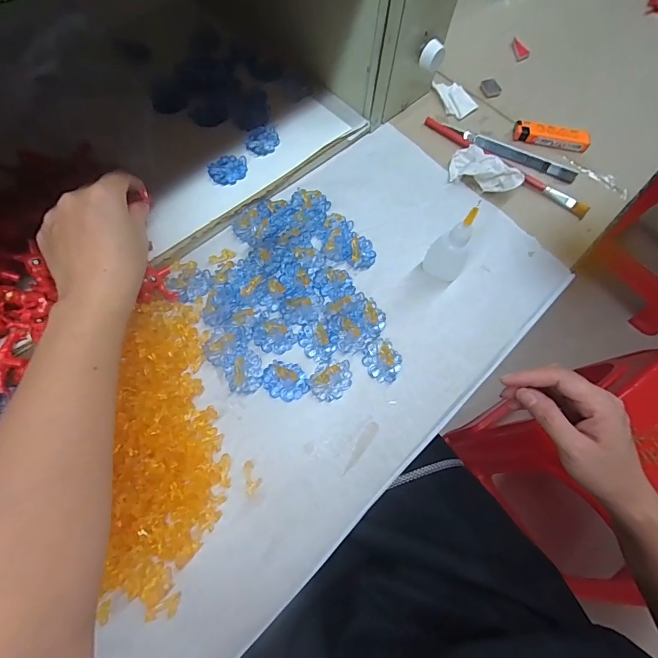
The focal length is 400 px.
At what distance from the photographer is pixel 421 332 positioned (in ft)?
1.145

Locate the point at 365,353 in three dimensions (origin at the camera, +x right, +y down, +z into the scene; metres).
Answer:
(0.031, 0.020, 0.338)

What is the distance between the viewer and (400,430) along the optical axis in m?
0.316

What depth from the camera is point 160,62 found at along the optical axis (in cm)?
42.4

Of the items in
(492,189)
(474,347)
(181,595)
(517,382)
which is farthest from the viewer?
(492,189)

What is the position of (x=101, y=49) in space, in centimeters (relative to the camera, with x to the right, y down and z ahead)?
(-23.8, -29.3, 41.6)

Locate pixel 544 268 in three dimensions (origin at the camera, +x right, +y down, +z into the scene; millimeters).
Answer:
(206, -58, 380)

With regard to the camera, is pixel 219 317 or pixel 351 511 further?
pixel 219 317

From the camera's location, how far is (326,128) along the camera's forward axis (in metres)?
0.413

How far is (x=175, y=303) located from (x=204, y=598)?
0.223m

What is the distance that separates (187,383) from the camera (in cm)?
31.6

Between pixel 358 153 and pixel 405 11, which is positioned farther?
pixel 358 153

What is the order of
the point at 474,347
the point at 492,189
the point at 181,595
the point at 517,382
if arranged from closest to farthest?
the point at 181,595 → the point at 517,382 → the point at 474,347 → the point at 492,189

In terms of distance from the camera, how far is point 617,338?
1220 mm

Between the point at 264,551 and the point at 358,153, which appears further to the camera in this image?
the point at 358,153

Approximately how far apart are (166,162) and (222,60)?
0.506ft

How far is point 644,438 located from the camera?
0.566 meters

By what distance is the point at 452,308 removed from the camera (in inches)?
14.31

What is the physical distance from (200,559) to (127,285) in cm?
19.5

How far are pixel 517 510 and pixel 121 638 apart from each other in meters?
0.767

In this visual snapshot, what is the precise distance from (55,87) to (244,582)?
1.514 feet

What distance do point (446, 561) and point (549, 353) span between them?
122.2 centimetres

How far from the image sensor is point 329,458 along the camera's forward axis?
0.307m
